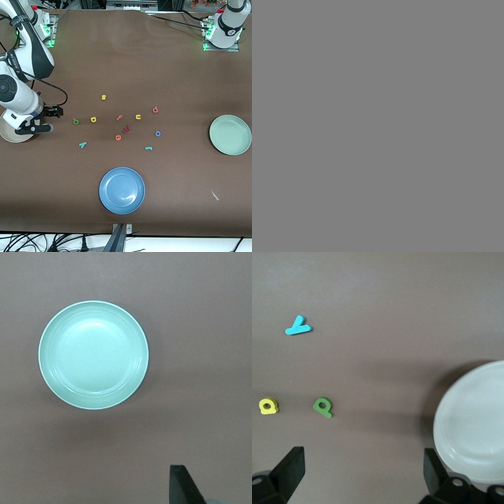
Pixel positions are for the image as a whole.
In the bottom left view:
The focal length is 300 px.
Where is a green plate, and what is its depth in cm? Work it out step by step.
Position in the image: (93, 353)
Edges: (38, 355), (148, 355)
Span in the image = 148 - 38 = 110 px
Physical span ≈ 19.7 cm
Depth = focal length × physical span / span in the image = 300 × 19.7 / 110 = 53.7 cm
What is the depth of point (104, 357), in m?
0.55
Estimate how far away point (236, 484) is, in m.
0.59
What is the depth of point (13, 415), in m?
0.57
